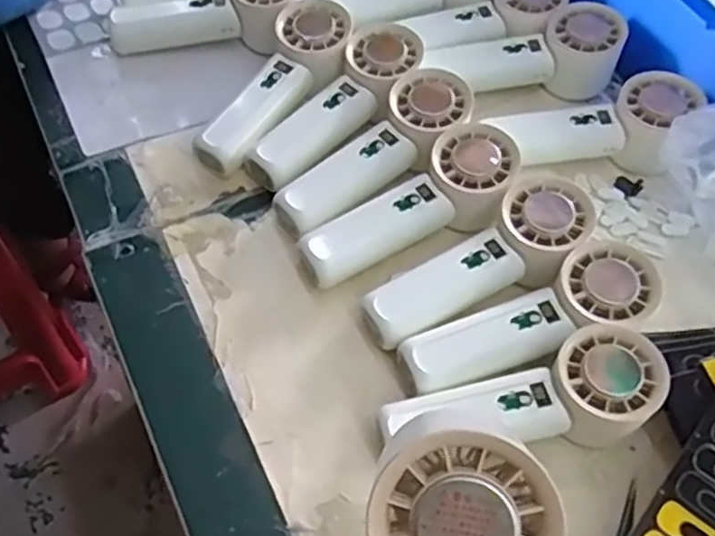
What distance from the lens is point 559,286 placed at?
1.464 feet

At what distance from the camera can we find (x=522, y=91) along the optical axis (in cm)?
62.1

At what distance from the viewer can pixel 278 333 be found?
1.496 ft

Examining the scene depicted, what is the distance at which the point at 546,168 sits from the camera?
56.2 cm

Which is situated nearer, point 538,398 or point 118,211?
point 538,398

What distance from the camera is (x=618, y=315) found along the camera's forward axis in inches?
16.99

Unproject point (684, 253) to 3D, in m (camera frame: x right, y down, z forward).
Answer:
(0.231, -0.010, 0.525)

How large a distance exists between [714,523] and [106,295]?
37.4 centimetres

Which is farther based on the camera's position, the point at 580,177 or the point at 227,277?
the point at 580,177

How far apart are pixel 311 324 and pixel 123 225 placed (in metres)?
0.151

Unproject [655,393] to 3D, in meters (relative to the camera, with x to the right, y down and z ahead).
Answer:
(0.161, 0.068, 0.400)

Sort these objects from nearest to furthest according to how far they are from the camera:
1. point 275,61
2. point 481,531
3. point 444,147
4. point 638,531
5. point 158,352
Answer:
point 481,531
point 638,531
point 158,352
point 444,147
point 275,61

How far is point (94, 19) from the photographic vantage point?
2.034 ft

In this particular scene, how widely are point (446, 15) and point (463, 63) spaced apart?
6.4cm

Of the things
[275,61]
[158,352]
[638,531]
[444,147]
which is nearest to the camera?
[638,531]

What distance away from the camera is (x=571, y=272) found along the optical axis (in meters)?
0.445

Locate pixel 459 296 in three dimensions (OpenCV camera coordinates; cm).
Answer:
(6.3, 1.8, 44.9)

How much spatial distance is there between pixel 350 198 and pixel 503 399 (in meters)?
0.171

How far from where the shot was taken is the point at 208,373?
0.433 m

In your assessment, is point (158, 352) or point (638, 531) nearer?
point (638, 531)

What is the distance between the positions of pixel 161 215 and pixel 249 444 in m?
0.182

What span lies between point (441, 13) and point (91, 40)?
0.299m

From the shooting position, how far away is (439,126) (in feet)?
1.667
